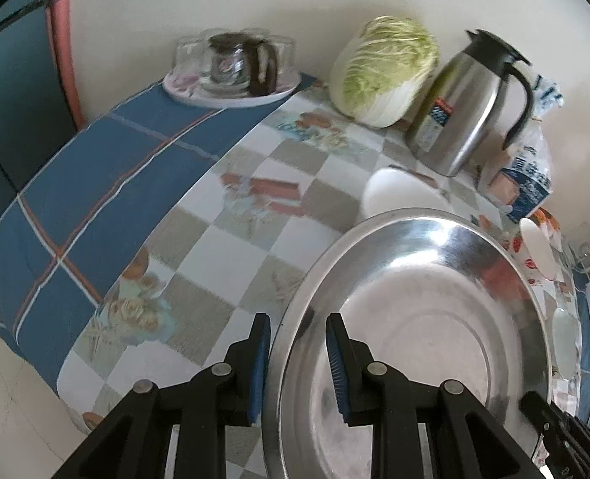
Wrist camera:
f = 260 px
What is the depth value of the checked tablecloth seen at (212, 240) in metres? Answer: 0.245
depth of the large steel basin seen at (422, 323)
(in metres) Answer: 0.148
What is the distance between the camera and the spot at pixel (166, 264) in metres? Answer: 0.222
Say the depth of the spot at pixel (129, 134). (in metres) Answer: 0.313
